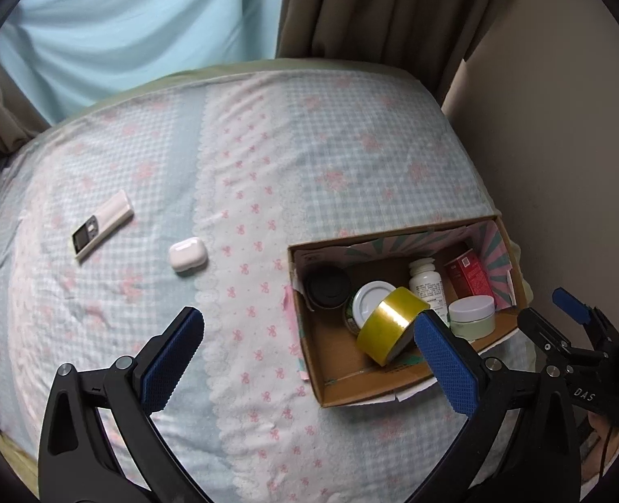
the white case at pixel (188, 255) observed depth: 333 millimeters
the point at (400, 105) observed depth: 492 millimeters
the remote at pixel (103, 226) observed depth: 328 millimeters
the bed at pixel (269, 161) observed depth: 408 millimeters
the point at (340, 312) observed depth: 336 millimeters
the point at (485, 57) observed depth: 420 millimeters
